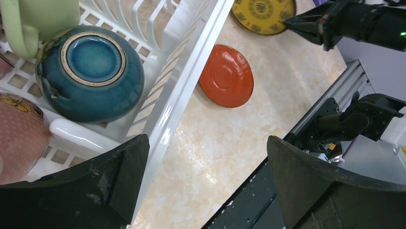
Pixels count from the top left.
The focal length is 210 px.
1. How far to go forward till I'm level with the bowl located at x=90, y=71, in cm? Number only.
8.9
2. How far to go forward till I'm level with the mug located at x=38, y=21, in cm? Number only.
13.3
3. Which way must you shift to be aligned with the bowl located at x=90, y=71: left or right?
left
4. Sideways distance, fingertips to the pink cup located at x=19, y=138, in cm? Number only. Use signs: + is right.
-13.5
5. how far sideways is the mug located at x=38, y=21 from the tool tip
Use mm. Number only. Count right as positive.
-178
